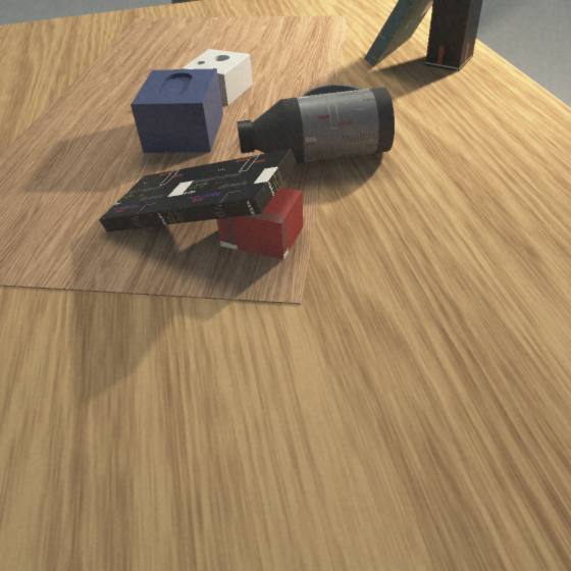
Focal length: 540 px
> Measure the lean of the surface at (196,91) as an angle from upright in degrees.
90 degrees.
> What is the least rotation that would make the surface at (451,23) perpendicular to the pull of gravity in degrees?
90 degrees.
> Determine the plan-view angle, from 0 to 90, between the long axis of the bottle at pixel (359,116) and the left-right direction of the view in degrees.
8 degrees.
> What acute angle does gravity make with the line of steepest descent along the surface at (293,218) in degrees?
0 degrees.
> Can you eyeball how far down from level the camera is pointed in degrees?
43 degrees.
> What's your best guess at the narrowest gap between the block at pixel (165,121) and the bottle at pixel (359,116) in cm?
3.5 centimetres.
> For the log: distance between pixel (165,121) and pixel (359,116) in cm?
19.3 centimetres.
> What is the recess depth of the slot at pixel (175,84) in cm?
0.5 centimetres.
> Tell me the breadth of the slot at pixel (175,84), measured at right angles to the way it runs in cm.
2.9 centimetres.
